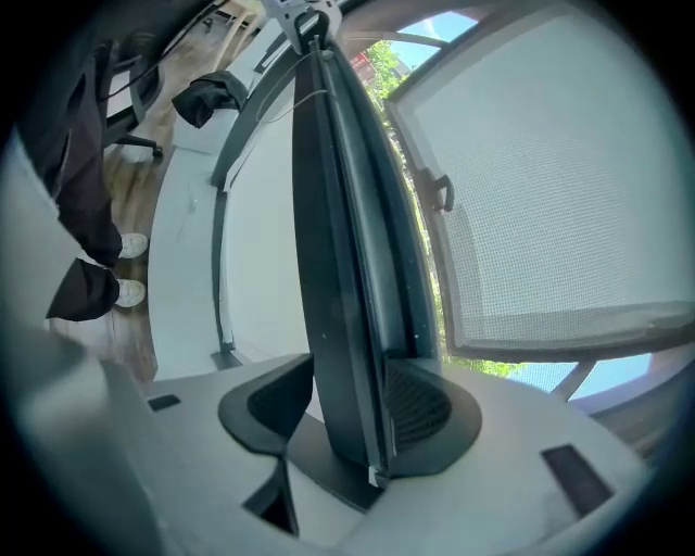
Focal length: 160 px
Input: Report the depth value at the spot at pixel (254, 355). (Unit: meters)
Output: Depth: 0.497 meters.
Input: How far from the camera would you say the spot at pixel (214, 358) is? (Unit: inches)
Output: Somewhere near 21.5 inches.
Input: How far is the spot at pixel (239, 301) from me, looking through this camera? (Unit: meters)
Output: The depth is 0.573 meters.
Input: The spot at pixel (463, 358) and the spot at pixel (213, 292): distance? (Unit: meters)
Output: About 0.959 meters, straight-line.
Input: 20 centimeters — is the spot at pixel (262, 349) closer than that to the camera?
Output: No
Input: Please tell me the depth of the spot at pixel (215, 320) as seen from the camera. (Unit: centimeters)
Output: It's about 62.9 centimeters away.
